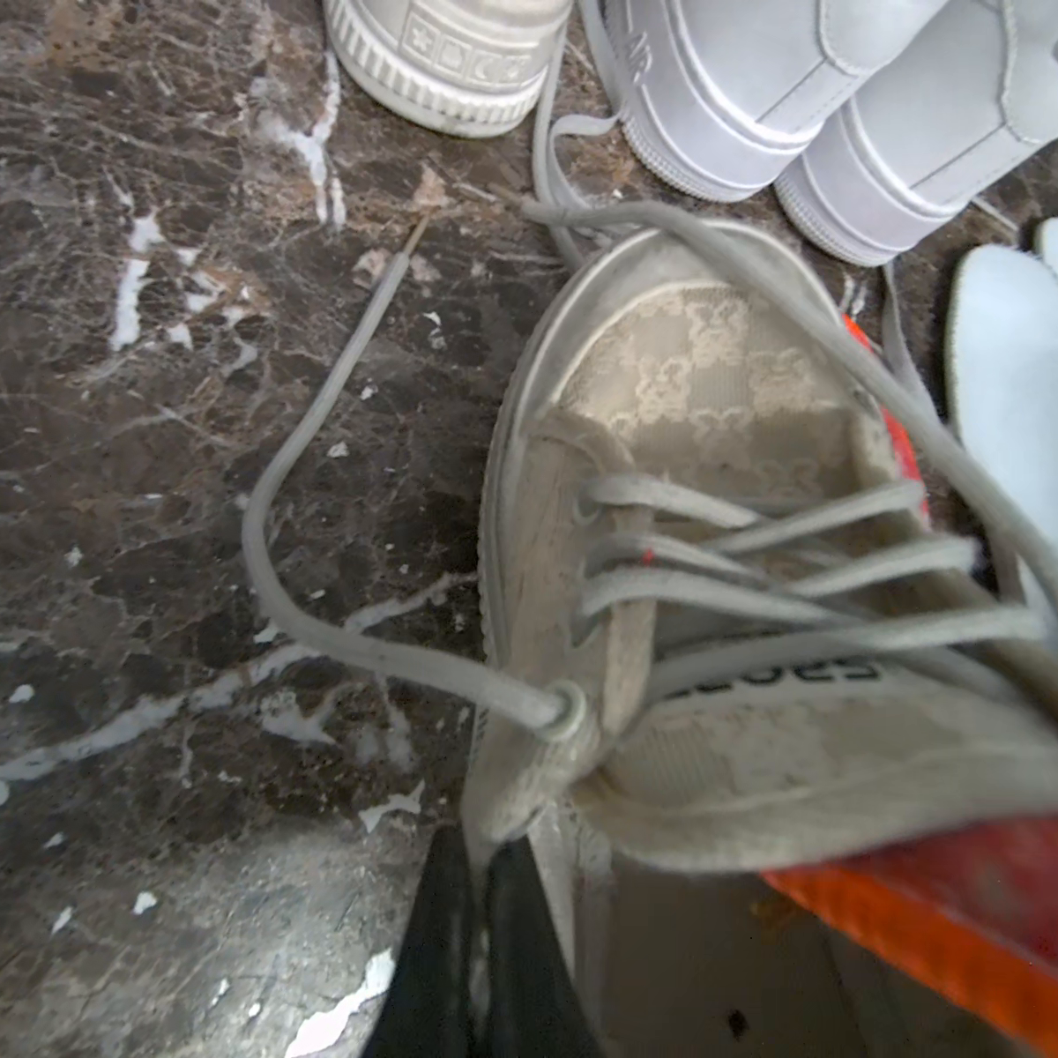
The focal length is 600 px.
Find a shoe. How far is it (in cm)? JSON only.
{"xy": [452, 60], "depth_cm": 18.1}
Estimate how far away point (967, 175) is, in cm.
21.8
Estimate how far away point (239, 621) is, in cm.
15.7
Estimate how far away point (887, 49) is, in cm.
18.3
